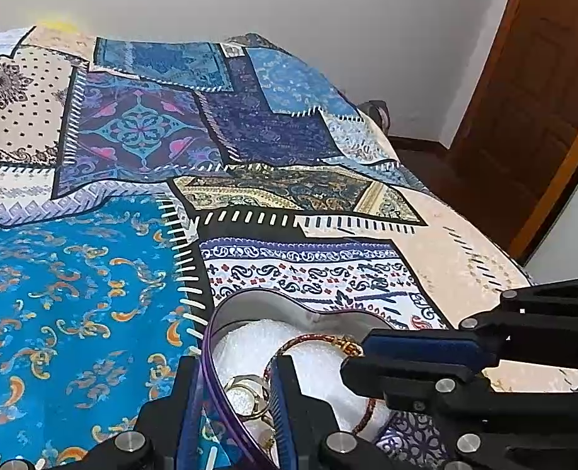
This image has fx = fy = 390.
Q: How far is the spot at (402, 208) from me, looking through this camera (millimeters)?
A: about 390 mm
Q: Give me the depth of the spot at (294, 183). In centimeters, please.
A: about 36.0 cm
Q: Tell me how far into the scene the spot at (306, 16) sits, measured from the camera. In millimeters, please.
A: about 1386 mm
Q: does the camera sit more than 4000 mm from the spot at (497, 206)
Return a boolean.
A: false
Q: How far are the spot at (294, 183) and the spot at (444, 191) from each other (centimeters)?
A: about 176.5 cm
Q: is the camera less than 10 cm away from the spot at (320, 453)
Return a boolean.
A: true
